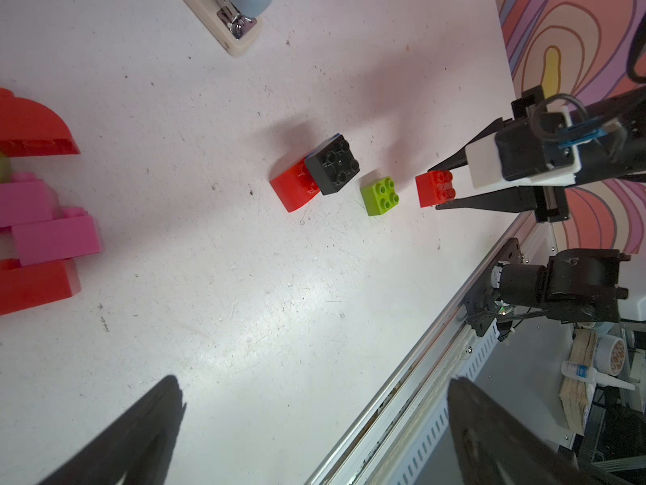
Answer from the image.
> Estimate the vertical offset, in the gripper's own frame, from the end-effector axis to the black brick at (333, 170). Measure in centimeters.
Up 3.7 cm.
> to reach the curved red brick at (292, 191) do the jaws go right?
No.
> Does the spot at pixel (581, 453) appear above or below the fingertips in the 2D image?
Below.
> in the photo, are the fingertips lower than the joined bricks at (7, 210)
Yes.
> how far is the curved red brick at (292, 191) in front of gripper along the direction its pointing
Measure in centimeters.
16.5 cm.
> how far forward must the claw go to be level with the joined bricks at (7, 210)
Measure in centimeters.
5.9 cm.
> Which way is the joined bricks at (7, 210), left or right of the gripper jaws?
Left.
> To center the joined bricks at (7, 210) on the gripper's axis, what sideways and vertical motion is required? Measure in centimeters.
Left 14.5 cm, up 4.1 cm.
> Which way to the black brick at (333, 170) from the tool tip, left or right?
Right.
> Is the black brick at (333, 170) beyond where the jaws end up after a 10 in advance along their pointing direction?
No.
